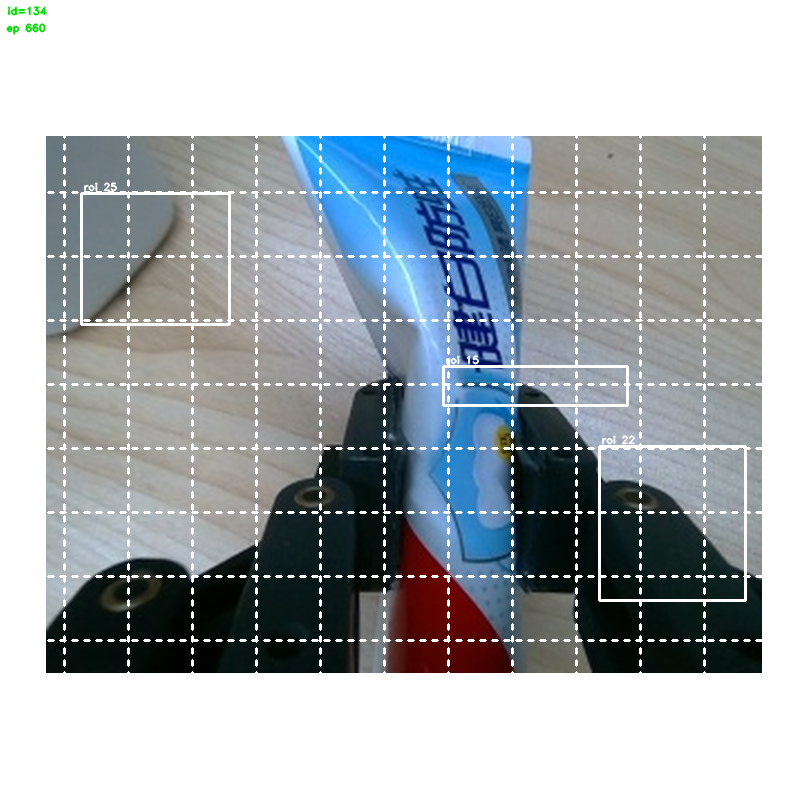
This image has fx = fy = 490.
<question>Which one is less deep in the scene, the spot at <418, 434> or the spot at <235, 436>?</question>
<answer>the spot at <418, 434></answer>
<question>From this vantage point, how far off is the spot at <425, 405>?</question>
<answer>3.2 inches</answer>
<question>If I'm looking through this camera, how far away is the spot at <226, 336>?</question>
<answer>6.0 inches</answer>
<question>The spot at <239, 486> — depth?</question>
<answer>5.5 inches</answer>
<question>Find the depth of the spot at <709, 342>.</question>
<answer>5.9 inches</answer>
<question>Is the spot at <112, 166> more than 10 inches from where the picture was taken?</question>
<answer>no</answer>
